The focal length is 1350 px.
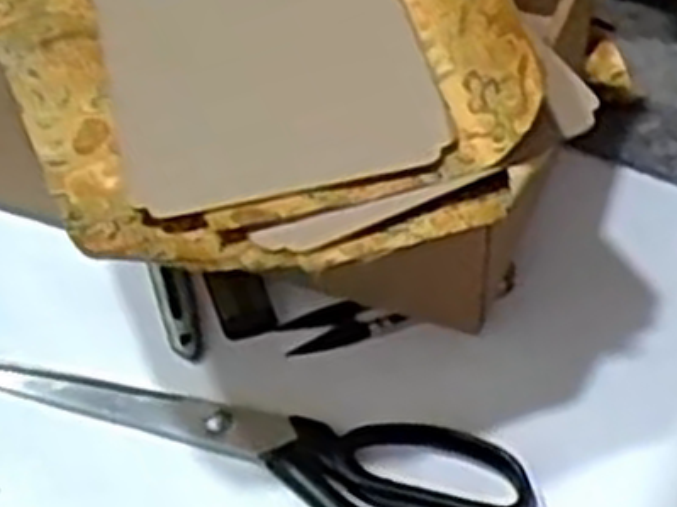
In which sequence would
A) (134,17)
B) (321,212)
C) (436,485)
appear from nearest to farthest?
(321,212), (436,485), (134,17)

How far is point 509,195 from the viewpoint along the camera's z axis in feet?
1.553

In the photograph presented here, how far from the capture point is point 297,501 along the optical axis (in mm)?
514

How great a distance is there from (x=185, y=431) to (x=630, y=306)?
7.71 inches

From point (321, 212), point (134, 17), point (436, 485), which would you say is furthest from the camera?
point (134, 17)

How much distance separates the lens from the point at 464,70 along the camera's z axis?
0.497 m

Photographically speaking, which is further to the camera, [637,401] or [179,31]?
[179,31]

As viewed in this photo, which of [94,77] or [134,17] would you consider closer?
[94,77]

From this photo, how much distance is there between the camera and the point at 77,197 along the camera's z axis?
486 millimetres

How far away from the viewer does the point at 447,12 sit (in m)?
0.515

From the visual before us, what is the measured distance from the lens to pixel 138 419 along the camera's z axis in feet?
1.751

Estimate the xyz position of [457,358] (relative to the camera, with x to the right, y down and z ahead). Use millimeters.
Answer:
(49, 43, 552)

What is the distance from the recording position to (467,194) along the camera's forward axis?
1.550 feet

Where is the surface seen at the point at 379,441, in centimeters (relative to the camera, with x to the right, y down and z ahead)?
(1.6, 7.3, 52.4)

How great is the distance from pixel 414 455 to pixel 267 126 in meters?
0.379

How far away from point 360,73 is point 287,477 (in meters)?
0.394

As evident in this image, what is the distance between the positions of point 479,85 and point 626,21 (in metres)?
0.226

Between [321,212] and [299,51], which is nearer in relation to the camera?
[321,212]

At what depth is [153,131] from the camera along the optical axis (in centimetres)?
83.2

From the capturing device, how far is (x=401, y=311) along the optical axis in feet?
1.840

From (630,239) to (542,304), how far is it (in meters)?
0.062

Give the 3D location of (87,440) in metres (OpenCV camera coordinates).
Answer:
(-0.099, 0.073, 0.537)

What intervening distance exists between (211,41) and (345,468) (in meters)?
0.377
